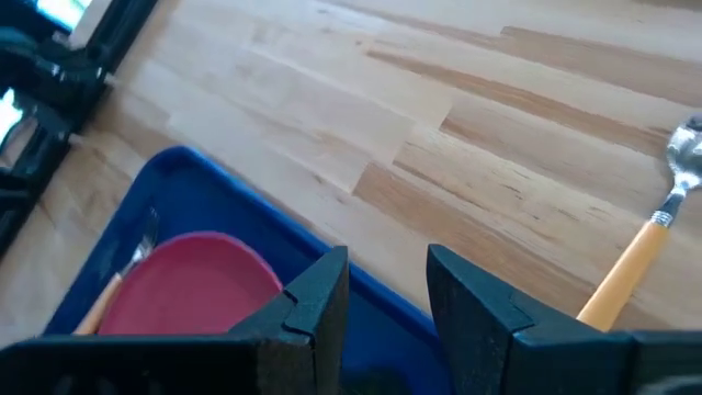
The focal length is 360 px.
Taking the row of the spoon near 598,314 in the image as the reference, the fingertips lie above it.
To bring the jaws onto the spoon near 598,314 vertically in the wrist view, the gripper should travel 106 mm down.
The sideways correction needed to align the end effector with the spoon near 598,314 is 156 mm to the right.
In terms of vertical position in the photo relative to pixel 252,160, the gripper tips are further down.
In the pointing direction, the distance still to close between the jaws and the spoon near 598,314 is 105 mm.
